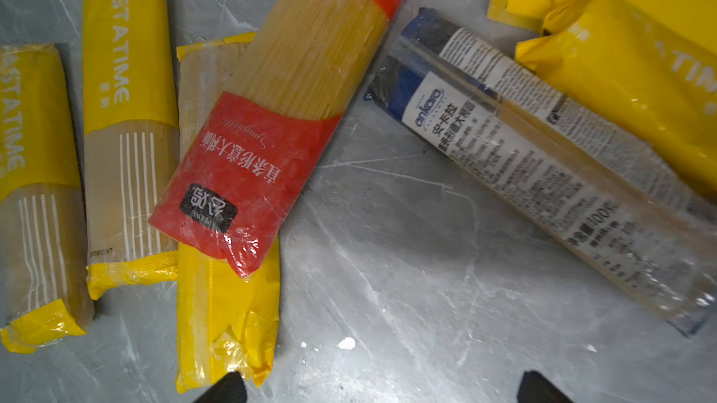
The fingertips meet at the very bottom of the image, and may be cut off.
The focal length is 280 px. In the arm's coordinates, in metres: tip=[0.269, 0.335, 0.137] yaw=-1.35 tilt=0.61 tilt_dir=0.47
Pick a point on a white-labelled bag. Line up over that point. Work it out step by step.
White-labelled bag: at (524, 158)
Where the gripper would land: (403, 315)
Gap right in the picture: about 0.083 m
Gap up in the picture: about 0.102 m
Picture right, in the arm's axes = (cos(yaw), sin(yaw)) = (cos(-1.35), sin(-1.35)) = (0.219, -0.976)
Picture up, in the arm's axes = (-sin(yaw), cos(yaw)) = (0.976, 0.219)
Move = gap right * picture right + gap up * picture up = 0.083 * (0.219, -0.976) + 0.102 * (0.976, 0.219) = (0.118, -0.059) m
Target = tip + move = (0.269, 0.335) + (0.118, -0.059) = (0.387, 0.276) m
Distance to move = sqrt(0.118^2 + (-0.059)^2) = 0.132 m
Already lined up (within 0.02 m)? 0.132 >= 0.02, so no
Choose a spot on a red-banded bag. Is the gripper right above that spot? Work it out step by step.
Red-banded bag: at (248, 158)
Where the gripper would land: (403, 315)
Gap right in the picture: about -0.097 m
Gap up in the picture: about 0.103 m
Picture right, in the arm's axes = (cos(yaw), sin(yaw)) = (cos(-1.35), sin(-1.35)) = (0.219, -0.976)
Picture up, in the arm's axes = (-sin(yaw), cos(yaw)) = (0.976, 0.219)
Move = gap right * picture right + gap up * picture up = -0.097 * (0.219, -0.976) + 0.103 * (0.976, 0.219) = (0.079, 0.117) m
Target = tip + move = (0.269, 0.335) + (0.079, 0.117) = (0.348, 0.452) m
Distance to move = sqrt(0.079^2 + 0.117^2) = 0.141 m
Lined up (within 0.02 m)? 0.141 >= 0.02, so no
